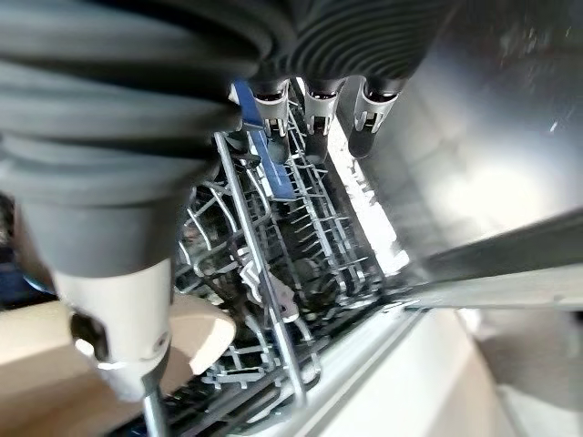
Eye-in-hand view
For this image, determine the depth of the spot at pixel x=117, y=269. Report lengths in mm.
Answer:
68
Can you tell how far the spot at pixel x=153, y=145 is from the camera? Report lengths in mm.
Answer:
52
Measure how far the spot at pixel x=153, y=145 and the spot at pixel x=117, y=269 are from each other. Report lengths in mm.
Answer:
33
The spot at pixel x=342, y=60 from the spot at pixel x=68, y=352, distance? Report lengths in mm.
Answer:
151
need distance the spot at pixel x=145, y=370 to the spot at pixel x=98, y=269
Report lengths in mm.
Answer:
48
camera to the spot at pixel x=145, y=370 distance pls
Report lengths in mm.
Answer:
96
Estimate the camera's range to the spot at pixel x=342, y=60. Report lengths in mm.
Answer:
70
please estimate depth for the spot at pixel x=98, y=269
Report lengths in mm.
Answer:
67
